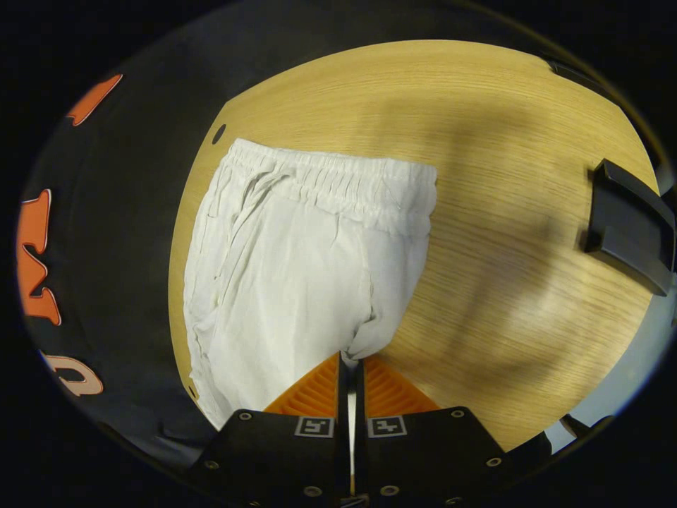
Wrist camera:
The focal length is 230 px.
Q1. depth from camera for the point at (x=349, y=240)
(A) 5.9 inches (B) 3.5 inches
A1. A

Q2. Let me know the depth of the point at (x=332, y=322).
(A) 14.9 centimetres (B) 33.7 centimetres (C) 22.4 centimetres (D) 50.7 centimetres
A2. A

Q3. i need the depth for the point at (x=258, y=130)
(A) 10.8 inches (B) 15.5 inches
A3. A

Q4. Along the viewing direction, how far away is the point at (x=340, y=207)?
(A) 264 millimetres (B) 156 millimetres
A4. B

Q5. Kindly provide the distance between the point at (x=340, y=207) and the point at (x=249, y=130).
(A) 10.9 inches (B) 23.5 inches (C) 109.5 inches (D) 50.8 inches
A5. A

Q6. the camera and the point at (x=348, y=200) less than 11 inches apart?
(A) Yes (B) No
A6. A

